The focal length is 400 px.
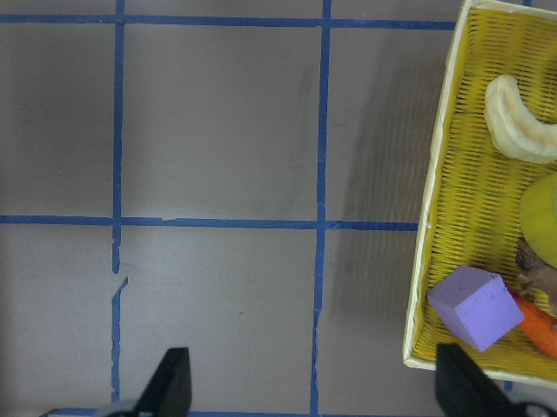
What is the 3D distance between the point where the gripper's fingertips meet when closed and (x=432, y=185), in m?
0.296

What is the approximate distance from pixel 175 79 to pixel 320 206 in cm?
22.5

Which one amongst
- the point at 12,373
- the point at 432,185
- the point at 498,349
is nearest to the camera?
the point at 432,185

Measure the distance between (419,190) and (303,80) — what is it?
0.617ft

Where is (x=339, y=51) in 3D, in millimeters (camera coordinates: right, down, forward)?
(70, -183, 467)

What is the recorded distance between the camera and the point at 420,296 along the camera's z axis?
0.421 meters

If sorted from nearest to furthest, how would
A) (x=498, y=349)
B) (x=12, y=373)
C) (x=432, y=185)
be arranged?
(x=432, y=185)
(x=498, y=349)
(x=12, y=373)

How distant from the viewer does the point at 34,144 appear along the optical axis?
0.475 meters

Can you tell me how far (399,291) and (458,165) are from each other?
163 mm

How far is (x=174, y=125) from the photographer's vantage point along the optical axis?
1.550ft

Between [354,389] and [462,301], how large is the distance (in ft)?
0.579

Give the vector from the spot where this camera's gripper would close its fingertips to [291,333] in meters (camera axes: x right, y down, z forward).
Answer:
(0.003, 0.090, 0.324)

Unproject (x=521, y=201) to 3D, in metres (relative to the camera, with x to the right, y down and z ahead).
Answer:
(0.273, -0.010, 0.454)

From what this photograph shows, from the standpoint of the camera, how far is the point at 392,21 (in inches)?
18.29

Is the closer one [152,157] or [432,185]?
[432,185]

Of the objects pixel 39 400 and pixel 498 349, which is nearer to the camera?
pixel 498 349

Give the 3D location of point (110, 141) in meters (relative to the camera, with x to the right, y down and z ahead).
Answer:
(-0.198, -0.081, 0.474)

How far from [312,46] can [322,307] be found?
30.6 cm

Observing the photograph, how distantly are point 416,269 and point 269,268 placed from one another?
0.167m

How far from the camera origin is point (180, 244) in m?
0.480

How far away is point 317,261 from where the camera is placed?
480 millimetres

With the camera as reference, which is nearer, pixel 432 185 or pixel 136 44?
pixel 432 185

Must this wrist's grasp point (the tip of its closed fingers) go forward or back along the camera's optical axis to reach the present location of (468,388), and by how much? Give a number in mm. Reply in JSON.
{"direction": "back", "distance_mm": 41}

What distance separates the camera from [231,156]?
474mm

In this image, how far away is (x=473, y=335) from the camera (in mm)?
407

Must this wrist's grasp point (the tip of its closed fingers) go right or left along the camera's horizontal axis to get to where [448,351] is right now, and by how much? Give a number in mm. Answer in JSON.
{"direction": "right", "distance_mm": 45}

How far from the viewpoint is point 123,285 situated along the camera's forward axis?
1.586 feet
